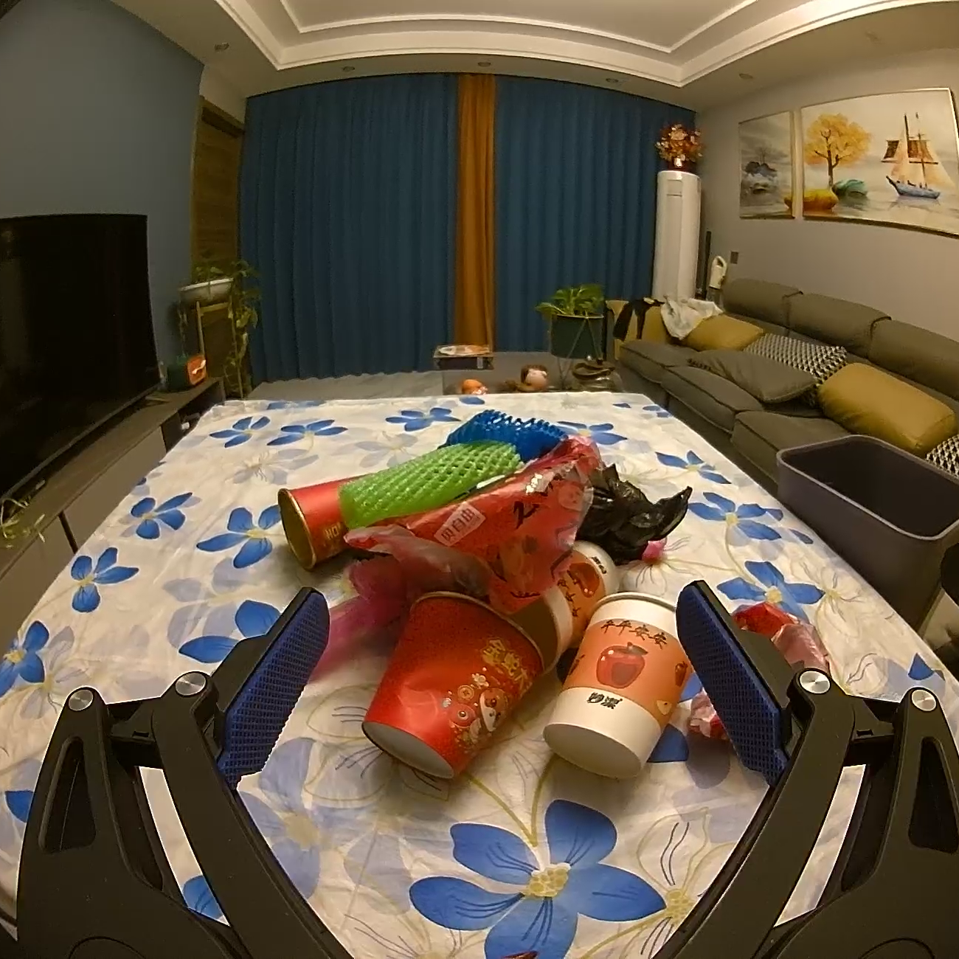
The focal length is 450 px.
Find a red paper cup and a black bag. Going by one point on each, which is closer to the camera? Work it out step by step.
Red paper cup: pixel (452, 694), depth ≈ 18.3 cm
Black bag: pixel (625, 512), depth ≈ 27.8 cm
Depths: 18.3 < 27.8
Closer to the camera: red paper cup
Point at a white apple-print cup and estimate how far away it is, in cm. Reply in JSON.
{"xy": [620, 690], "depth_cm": 17.9}
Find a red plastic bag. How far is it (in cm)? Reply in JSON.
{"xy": [508, 528], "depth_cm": 20.2}
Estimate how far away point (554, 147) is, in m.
2.72
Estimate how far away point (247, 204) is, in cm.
250.0
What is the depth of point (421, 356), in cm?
325.8
